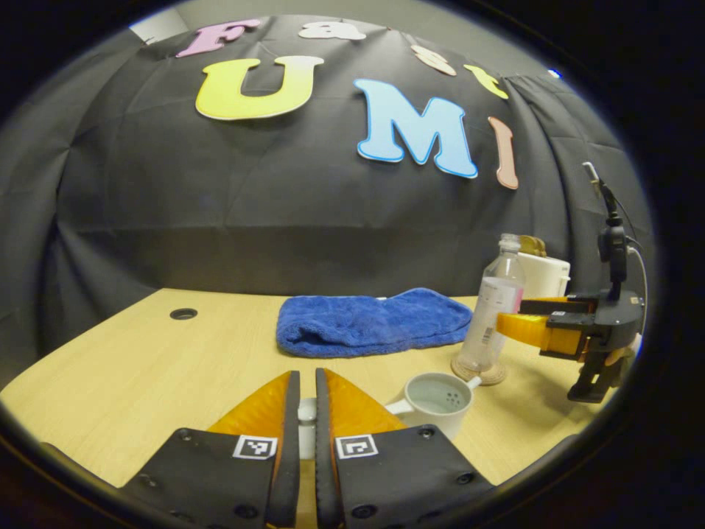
Query: What distance separates the point at (318, 197) from the camera?
Result: 0.530 meters
Query: Work out which of the point at (401, 410) and the point at (497, 205) is closer to the camera.
Result: the point at (401, 410)
Query: Camera distance of the point at (363, 123)?
Result: 0.520 meters
Query: What's the distance from my viewpoint to the point at (461, 181)?
Result: 0.606 meters
Query: So how far away from us is the point at (261, 188) in this picture?
Result: 0.492 meters
Query: How much distance separates the camera from the point at (323, 273)?
Result: 0.569 meters
Query: Can you measure the point at (461, 181) to the point at (261, 188)?
Result: 0.553 meters
Query: Between the point at (323, 273) and the point at (401, 410), how far is it?
Result: 0.452 meters
